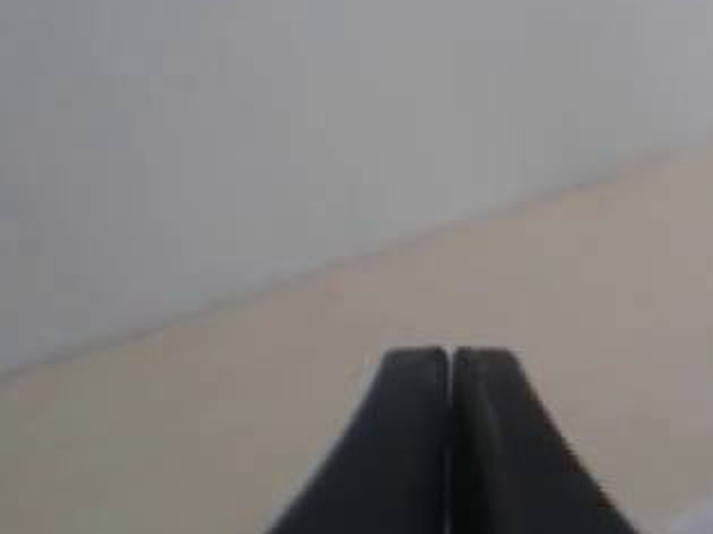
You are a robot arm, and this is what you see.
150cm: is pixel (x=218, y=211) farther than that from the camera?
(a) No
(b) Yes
a
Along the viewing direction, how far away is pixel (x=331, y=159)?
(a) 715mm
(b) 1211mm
a
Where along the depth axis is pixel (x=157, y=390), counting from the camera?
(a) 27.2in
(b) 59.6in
a
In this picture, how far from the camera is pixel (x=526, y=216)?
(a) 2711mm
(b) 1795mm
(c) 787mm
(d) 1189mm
c
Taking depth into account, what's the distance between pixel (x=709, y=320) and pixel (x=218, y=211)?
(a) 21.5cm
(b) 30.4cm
b
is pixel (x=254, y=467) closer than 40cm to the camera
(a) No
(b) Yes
a
